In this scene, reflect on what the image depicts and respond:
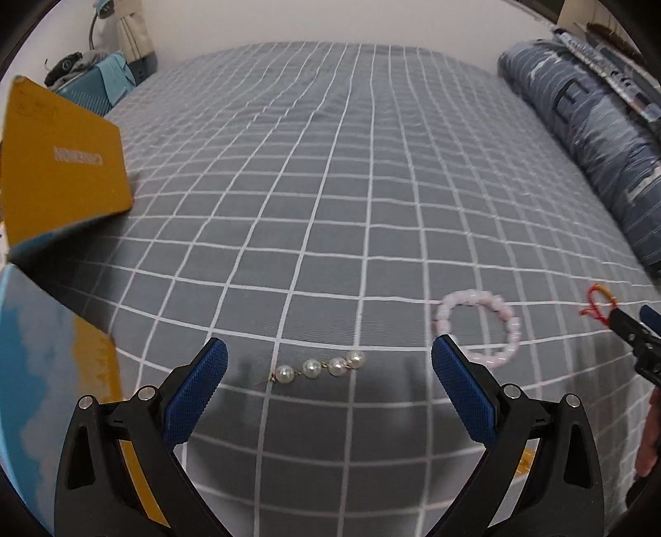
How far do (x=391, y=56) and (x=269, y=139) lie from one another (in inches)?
23.99

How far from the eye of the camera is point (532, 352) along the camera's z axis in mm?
147

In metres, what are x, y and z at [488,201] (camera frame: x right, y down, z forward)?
(0.191, -0.084, 0.253)

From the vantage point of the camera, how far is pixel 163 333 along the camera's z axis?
0.508ft

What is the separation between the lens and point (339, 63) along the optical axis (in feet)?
1.77

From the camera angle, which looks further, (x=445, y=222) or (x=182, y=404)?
(x=445, y=222)

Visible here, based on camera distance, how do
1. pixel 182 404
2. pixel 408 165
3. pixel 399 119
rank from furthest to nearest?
1. pixel 399 119
2. pixel 408 165
3. pixel 182 404

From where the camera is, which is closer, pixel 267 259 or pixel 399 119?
pixel 267 259

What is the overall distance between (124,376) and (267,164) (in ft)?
0.87

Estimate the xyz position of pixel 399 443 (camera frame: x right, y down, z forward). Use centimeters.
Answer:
(4.2, 10.1, 12.0)

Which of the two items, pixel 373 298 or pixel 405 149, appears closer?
pixel 373 298

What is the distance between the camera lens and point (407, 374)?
145mm

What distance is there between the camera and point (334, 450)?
0.12 meters

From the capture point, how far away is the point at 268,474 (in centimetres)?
10.8

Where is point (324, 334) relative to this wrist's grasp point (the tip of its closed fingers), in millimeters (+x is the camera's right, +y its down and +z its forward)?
(-3, 6, 30)

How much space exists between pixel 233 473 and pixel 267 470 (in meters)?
0.02

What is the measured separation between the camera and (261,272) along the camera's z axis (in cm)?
18.8

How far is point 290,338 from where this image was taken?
0.16 metres

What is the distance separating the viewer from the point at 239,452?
114 mm

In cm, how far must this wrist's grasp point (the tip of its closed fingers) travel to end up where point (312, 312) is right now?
4.2

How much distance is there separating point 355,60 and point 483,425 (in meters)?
0.83

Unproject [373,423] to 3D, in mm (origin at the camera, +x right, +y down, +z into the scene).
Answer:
(26, 89, 128)

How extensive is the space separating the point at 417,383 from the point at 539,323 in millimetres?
132

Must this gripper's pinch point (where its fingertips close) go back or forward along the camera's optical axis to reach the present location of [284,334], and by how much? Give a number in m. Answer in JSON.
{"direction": "forward", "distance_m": 0.030}

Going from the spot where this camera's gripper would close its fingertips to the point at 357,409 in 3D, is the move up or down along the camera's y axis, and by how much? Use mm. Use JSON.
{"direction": "down", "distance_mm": 47}

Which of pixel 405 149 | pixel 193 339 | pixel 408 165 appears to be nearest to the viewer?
pixel 193 339

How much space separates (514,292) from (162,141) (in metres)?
0.56
